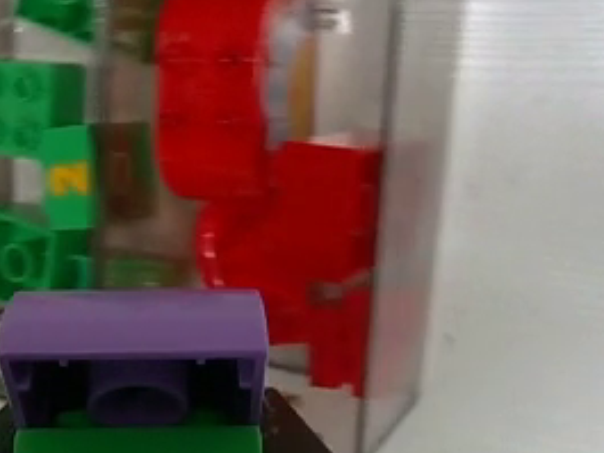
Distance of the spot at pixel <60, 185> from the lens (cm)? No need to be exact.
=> 27
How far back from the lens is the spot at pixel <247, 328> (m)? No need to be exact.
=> 0.11
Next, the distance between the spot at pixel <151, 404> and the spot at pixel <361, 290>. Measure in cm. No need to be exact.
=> 15
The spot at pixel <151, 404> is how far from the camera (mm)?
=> 115
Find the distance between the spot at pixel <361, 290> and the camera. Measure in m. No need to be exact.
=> 0.26
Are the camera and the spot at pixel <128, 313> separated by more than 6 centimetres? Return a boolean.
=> true
